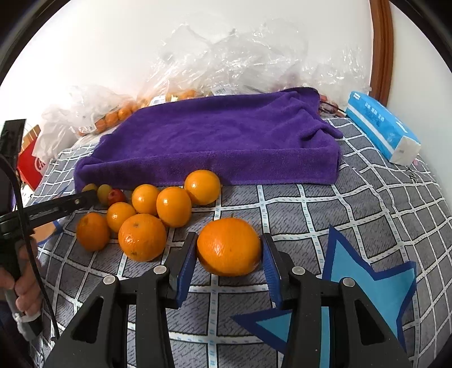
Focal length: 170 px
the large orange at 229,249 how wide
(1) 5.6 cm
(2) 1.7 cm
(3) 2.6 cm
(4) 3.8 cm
(4) 3.8 cm
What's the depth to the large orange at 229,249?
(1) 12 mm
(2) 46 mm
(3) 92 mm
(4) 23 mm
(3) 92 mm
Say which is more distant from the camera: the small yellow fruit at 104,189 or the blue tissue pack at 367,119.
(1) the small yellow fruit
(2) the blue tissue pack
(2) the blue tissue pack
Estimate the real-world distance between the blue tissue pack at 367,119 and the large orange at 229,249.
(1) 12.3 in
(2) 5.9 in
(1) 12.3 in
